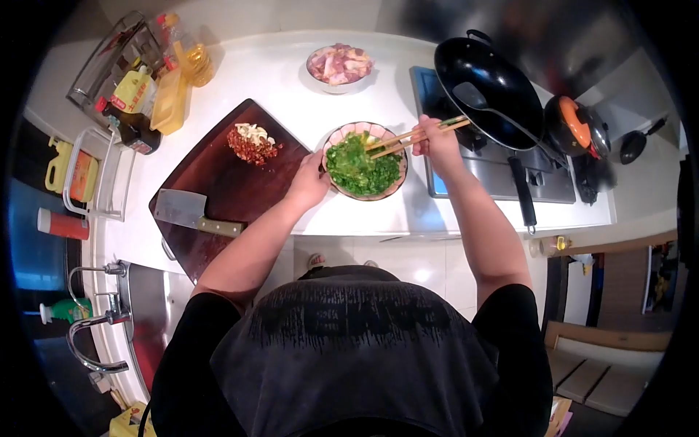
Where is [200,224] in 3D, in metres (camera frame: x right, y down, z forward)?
(-0.324, 0.029, 0.396)

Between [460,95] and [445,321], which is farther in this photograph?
[460,95]

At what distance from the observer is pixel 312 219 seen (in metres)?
0.47

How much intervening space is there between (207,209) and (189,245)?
99mm

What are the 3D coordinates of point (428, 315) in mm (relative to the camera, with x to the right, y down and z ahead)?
(77, 106, 201)

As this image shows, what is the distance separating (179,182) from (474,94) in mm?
781

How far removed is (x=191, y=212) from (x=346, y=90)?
485 millimetres

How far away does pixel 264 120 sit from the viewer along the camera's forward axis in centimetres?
46.7

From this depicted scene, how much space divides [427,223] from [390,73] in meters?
0.43

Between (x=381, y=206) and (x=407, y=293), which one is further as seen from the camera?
(x=381, y=206)

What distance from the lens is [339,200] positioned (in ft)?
1.57

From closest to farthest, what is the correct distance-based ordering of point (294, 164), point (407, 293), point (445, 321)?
1. point (445, 321)
2. point (407, 293)
3. point (294, 164)

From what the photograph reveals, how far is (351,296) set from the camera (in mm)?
235

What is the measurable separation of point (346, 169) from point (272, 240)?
0.631ft

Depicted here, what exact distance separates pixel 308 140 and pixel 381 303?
398 millimetres

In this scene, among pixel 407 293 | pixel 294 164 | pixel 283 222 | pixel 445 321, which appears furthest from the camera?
pixel 294 164

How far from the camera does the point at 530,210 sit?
0.31 m

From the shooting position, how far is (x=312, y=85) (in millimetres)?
514

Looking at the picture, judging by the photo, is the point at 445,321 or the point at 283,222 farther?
the point at 283,222

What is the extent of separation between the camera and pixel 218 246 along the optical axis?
399 mm

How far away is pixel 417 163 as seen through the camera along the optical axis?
19.83 inches

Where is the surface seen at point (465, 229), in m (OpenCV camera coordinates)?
(0.174, 0.029, 0.315)

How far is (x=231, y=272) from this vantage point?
276mm
